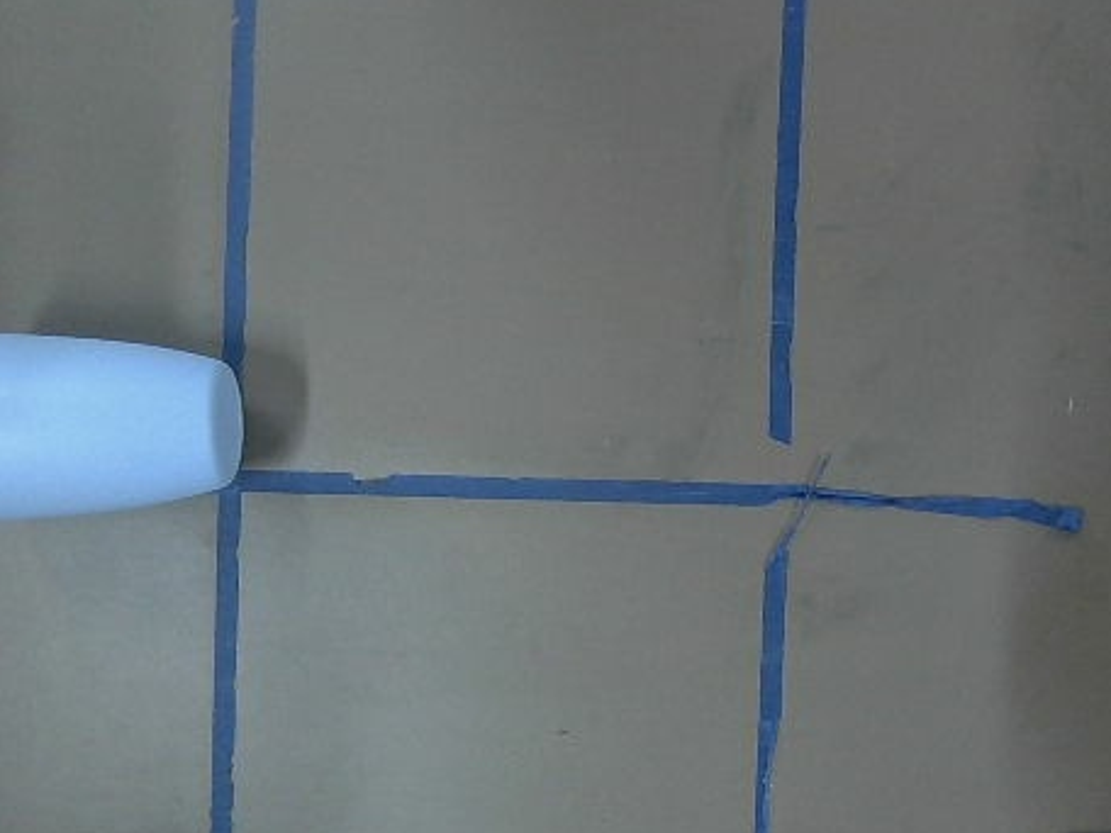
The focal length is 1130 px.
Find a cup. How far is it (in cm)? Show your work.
Position in the image: (40, 425)
Opposite edges: (79, 339), (79, 512)
Size in the image = 512 - 339 = 173 px
Real size ≈ 6.9 cm
Depth = focal length · real size / size in the image = 1130 · 6.9 / 173 = 45.1 cm
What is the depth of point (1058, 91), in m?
0.499
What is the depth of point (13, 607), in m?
0.504
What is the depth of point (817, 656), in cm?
50.4
